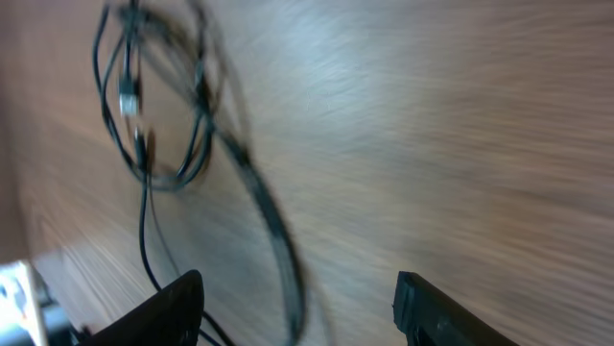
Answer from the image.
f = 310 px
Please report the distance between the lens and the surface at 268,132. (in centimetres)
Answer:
The surface at 268,132 sits about 16 centimetres away.
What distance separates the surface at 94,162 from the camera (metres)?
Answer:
About 0.34 metres from the camera.
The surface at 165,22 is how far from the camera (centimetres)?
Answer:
The surface at 165,22 sits about 20 centimetres away.
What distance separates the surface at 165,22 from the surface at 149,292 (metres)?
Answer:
Close to 0.25 metres.
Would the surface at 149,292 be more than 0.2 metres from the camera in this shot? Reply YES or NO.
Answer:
YES
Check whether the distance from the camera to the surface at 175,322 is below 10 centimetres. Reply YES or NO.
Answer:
YES
